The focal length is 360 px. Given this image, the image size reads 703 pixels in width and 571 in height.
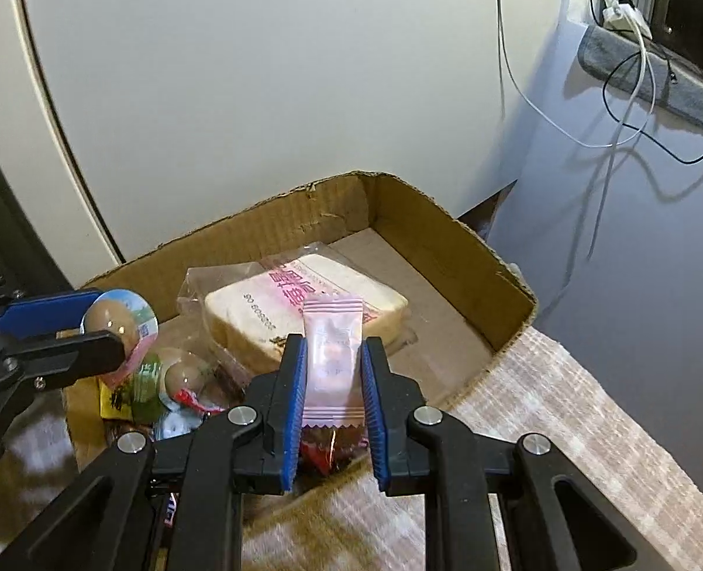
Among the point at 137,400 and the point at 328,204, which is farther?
the point at 328,204

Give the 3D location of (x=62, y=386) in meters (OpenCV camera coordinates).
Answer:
(-0.105, 0.040, 0.097)

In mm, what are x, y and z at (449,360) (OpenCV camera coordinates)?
(66, 51, 233)

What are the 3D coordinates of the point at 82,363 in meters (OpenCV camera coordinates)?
(-0.101, 0.032, 0.106)

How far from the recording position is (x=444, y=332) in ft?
0.809

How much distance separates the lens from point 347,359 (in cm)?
12.1

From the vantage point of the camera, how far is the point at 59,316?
12.5 cm

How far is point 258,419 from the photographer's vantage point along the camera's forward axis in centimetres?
7.8

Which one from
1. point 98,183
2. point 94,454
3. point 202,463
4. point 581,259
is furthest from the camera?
point 581,259

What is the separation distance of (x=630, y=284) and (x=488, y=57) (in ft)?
1.502

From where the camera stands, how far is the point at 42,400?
0.188 meters

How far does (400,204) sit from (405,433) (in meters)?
0.216

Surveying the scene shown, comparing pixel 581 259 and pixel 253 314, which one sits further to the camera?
pixel 581 259

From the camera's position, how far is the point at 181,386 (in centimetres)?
19.5

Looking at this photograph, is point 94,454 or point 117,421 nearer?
point 94,454

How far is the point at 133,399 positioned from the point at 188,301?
0.088 m

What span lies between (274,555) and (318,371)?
128 millimetres

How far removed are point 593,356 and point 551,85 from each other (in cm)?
53.4

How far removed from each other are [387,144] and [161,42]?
0.755 feet

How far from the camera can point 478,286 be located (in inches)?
9.18

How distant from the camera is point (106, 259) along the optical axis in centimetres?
20.1

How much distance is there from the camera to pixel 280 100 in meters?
0.222

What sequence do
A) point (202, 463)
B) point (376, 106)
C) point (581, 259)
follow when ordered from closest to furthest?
point (202, 463), point (376, 106), point (581, 259)
